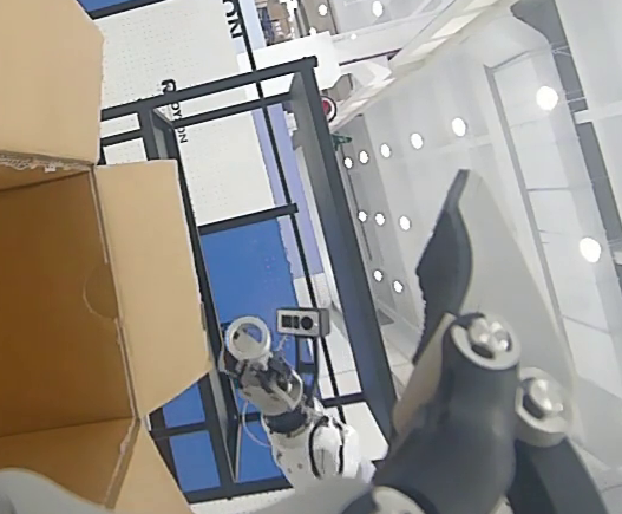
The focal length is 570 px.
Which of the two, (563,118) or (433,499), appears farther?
(563,118)

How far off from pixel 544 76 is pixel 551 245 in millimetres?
1489

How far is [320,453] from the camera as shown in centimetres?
76.4

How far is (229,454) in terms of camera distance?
1240 millimetres

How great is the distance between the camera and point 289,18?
5319 mm

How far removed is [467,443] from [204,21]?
3.260 meters

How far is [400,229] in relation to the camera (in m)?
6.425

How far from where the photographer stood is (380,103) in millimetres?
6478

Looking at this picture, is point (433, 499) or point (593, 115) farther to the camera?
point (593, 115)

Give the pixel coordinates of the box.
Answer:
(7,277)

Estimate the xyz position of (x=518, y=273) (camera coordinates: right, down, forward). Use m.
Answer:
(0.034, 0.002, 0.106)

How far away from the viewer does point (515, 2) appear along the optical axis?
518.9 cm

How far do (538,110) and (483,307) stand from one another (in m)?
5.749

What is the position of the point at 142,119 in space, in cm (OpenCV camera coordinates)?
(-32.7, -26.5, 106.5)

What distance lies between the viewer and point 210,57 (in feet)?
9.933

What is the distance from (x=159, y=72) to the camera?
3005 millimetres

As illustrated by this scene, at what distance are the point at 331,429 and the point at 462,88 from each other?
5666 mm
